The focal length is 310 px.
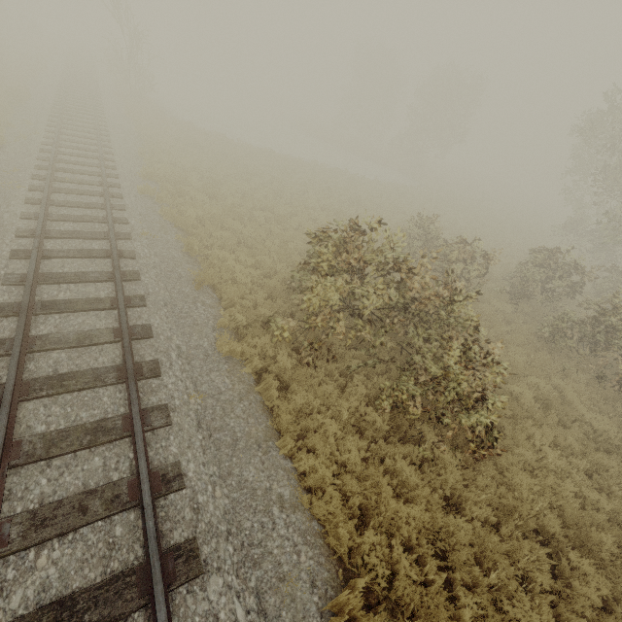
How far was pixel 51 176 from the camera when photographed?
10.5 metres

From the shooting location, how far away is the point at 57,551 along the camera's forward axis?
3520 mm

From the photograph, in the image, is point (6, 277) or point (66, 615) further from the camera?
point (6, 277)

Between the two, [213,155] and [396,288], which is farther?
[213,155]

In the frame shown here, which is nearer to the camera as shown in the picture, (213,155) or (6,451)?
(6,451)

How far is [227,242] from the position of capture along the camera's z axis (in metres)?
11.3

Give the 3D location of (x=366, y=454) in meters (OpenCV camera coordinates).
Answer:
(1.04, 2.67, 5.79)

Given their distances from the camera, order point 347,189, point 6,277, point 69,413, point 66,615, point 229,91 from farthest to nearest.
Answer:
point 229,91 → point 347,189 → point 6,277 → point 69,413 → point 66,615

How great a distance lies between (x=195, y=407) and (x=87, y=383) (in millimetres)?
1759

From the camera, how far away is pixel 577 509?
244 inches

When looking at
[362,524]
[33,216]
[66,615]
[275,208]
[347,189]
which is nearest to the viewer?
[66,615]

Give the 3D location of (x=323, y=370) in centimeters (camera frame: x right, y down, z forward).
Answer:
(29, 142, 740)

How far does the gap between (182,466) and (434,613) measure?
13.1ft

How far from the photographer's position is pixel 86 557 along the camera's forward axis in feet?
11.6

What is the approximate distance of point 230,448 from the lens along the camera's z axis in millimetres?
5133

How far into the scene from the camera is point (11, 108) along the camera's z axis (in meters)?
15.5

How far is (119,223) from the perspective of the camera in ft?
30.9

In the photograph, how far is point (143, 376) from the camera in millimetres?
5500

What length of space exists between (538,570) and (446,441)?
7.72 feet

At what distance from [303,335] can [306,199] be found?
12.3m

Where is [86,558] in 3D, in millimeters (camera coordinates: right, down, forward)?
(-2549, 2815, 3539)
